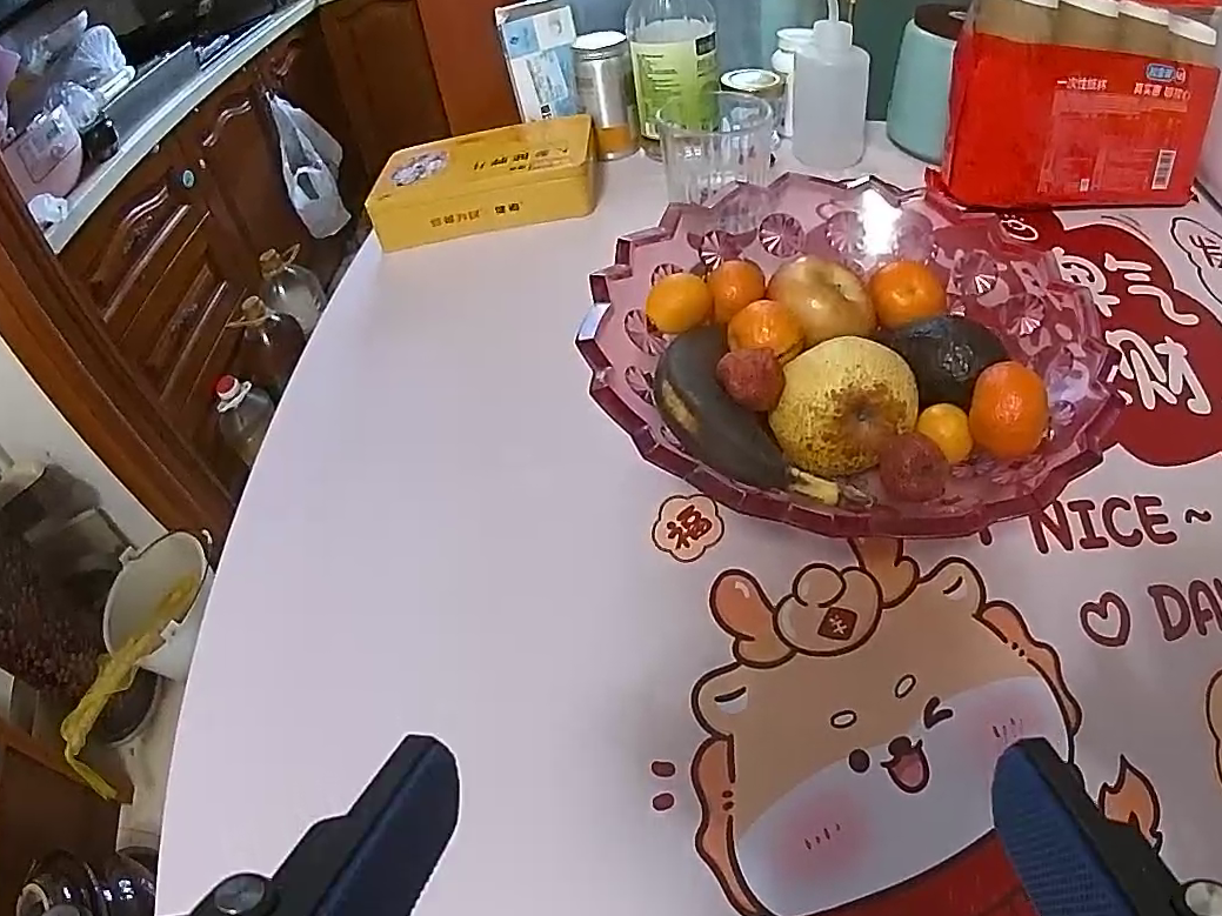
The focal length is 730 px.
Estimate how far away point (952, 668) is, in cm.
31.5
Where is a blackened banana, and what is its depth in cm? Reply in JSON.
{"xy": [710, 421], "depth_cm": 30.7}
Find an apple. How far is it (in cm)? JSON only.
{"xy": [819, 298], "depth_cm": 36.4}
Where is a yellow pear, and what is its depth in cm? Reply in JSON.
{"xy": [846, 421], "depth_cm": 32.3}
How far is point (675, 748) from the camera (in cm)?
30.2
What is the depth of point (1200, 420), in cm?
39.3
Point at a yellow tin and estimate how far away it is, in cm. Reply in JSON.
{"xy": [487, 180], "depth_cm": 48.2}
